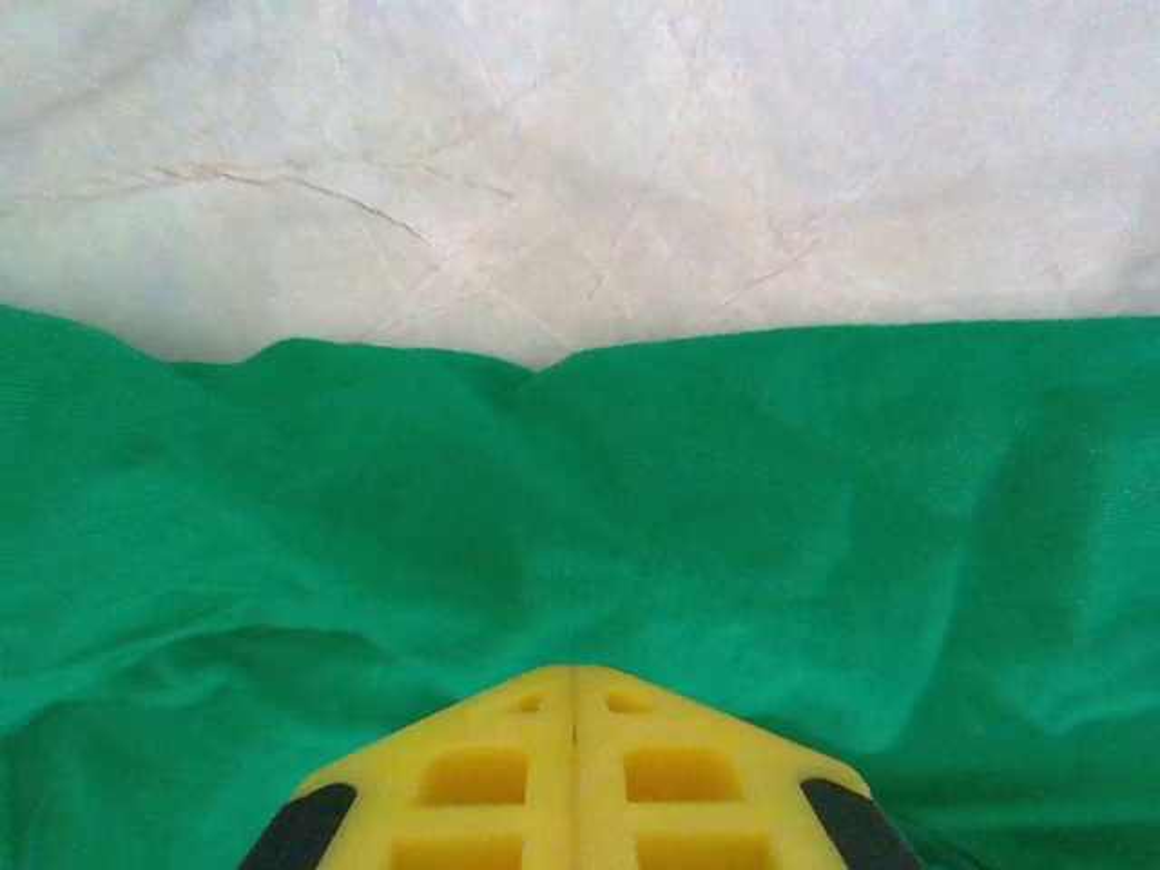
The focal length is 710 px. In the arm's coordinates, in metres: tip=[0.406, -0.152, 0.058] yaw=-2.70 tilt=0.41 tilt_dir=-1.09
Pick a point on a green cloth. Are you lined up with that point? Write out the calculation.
Green cloth: pixel (725, 492)
Spot straight below the gripper: (576, 664)
Gap right in the image ≈ 0.024 m
Gap up in the image ≈ 0.026 m
Image right, in the arm's axes = (cos(yaw), sin(yaw)) = (cos(-2.70), sin(-2.70)) = (-0.904, -0.427)
Image up, in the arm's axes = (-sin(yaw), cos(yaw)) = (0.427, -0.904)
Move = gap right × image right + gap up × image up = 0.024 × (-0.904, -0.427) + 0.026 × (0.427, -0.904) = (-0.011, -0.034) m
Target = tip + move = (0.406, -0.152) + (-0.011, -0.034) = (0.395, -0.186) m
Distance to move = √((-0.011)² + (-0.034)²) = 0.036 m
Lined up (within 0.02 m)? 0.036 ≥ 0.02, so no
